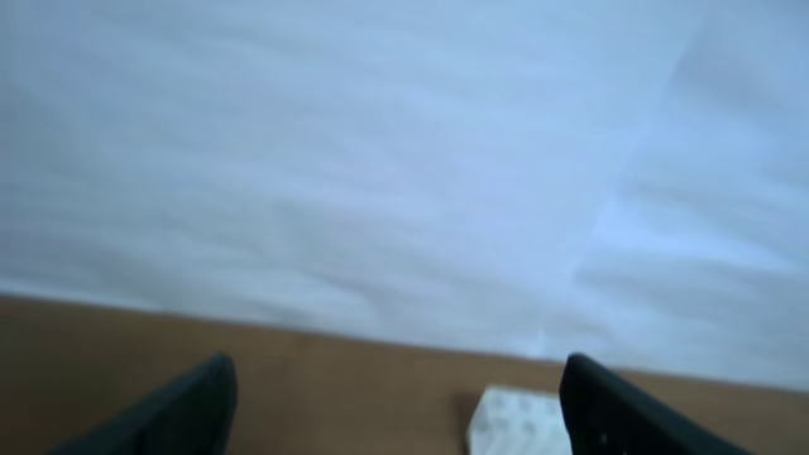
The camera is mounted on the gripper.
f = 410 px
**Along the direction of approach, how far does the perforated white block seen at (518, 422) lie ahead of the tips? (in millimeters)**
Around 226 millimeters to go.

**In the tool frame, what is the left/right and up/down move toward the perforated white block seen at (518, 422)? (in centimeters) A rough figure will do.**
Shift 12 centimeters to the right and 30 centimeters down.

